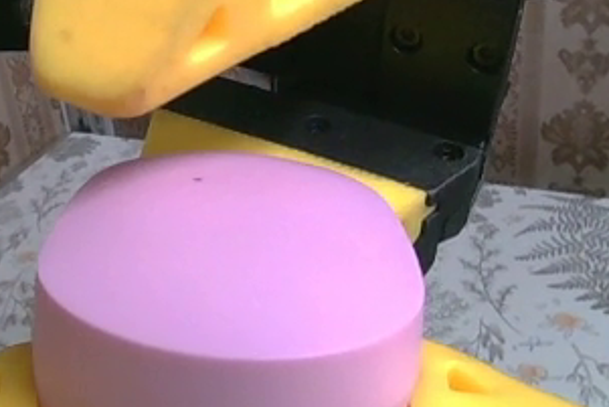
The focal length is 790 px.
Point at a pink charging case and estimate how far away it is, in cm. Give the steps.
Location: (229, 302)
Opposite edges: (34, 344), (415, 373)
Size in the image = √((415 - 34)² + (373 - 344)²) = 382 px
True size ≈ 3.5 cm
Distance = focal length · true size / size in the image = 790 · 3.5 / 382 = 7.2 cm
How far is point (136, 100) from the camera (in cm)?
8.3
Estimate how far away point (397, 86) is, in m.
0.158
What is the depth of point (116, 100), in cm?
8.3
